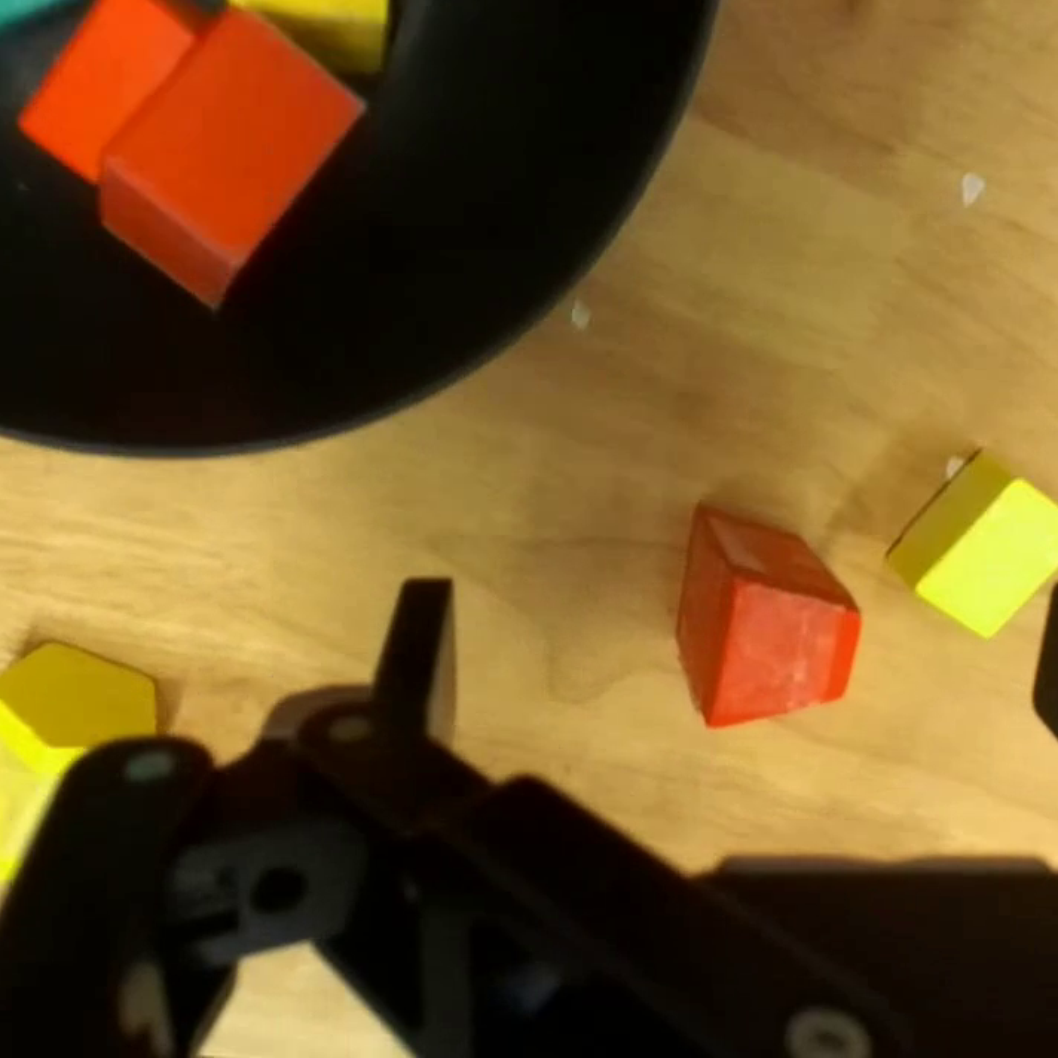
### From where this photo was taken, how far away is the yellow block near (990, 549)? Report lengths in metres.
Approx. 0.265 metres.

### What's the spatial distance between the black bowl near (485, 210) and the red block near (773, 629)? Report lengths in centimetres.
Approx. 11.0 centimetres.

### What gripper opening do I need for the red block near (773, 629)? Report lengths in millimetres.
Approx. 45 millimetres.

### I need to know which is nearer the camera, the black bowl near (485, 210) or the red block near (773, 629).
The black bowl.

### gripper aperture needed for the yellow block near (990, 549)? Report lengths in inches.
Approx. 1.4 inches.

